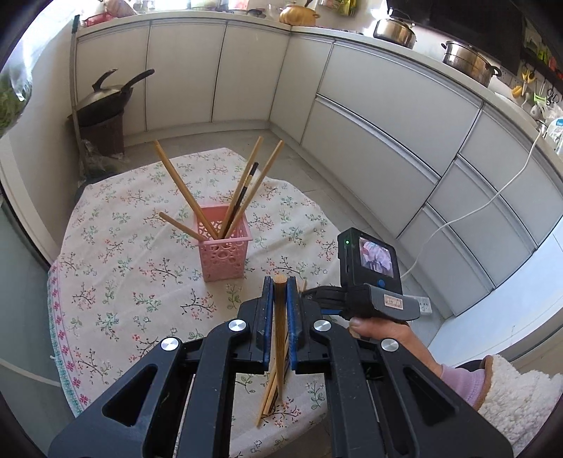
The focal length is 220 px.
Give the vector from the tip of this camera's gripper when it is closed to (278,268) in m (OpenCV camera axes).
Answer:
(-0.006, 0.033, 0.253)

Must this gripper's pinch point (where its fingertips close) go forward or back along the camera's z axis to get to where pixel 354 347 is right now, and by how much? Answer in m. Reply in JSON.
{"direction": "back", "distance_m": 0.067}

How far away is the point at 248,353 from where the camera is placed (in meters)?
0.067

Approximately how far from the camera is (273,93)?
1207mm

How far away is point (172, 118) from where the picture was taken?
1005 mm

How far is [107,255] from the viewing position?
302mm

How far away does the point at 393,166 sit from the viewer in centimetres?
73.3

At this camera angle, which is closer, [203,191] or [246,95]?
[203,191]

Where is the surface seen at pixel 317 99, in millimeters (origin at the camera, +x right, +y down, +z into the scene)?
(181, -661, 949)

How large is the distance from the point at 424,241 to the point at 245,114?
1.235 metres

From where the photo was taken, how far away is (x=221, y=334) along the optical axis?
0.070 m

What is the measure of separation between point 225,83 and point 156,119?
44.0 centimetres

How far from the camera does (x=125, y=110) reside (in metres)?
0.791

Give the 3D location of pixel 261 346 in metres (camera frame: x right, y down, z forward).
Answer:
(-0.007, 0.042, 0.070)

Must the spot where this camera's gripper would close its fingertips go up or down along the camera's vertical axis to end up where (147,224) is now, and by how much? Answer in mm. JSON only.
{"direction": "up", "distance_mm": 45}

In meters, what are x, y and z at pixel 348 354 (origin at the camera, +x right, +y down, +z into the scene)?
(0.022, 0.040, 0.060)

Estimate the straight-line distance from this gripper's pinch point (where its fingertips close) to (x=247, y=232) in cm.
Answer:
17.1

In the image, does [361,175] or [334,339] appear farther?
[361,175]

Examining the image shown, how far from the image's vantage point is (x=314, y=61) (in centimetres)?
86.4

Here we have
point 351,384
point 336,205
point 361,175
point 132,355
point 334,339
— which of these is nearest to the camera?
point 351,384

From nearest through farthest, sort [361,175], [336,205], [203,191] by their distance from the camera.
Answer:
[203,191], [361,175], [336,205]

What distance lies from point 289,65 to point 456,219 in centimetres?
118.0

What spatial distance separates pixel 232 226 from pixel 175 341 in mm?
254

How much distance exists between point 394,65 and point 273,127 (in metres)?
0.961

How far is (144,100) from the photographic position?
820 millimetres

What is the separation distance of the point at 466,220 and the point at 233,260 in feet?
2.356
